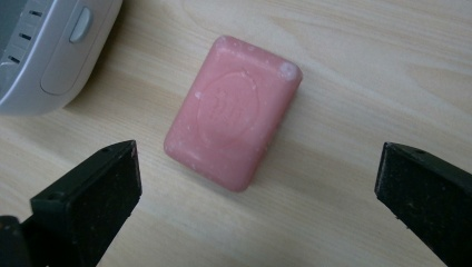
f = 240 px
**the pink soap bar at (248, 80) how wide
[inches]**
about 2.1 inches

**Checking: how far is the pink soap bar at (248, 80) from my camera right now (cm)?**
about 13.0 centimetres

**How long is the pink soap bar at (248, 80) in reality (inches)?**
about 2.9 inches

